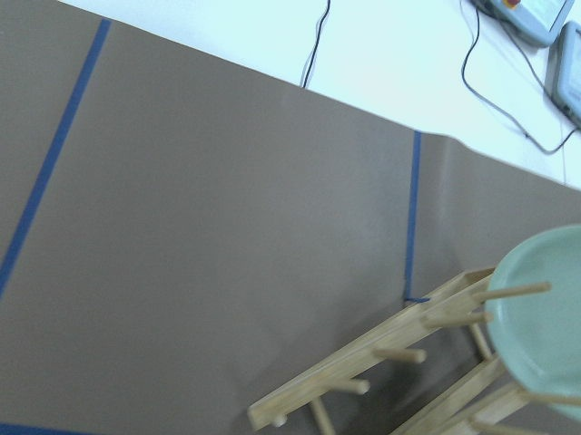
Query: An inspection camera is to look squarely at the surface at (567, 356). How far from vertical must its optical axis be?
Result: 30 deg
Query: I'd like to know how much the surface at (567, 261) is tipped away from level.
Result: 35 deg
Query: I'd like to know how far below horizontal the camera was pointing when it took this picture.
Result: 66 deg
